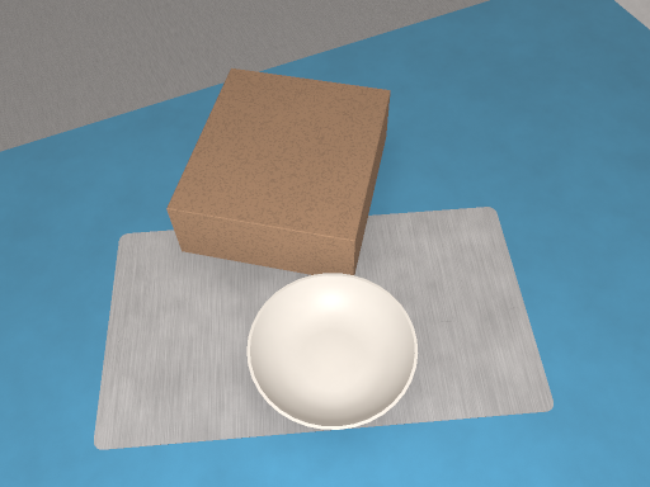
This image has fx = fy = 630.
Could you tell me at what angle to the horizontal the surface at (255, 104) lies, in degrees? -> 0 degrees.
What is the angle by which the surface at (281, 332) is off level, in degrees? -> 35 degrees.
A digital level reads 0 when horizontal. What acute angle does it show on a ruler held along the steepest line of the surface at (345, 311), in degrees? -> 32 degrees.
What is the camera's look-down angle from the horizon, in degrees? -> 55 degrees.
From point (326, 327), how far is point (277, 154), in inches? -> 8 in.
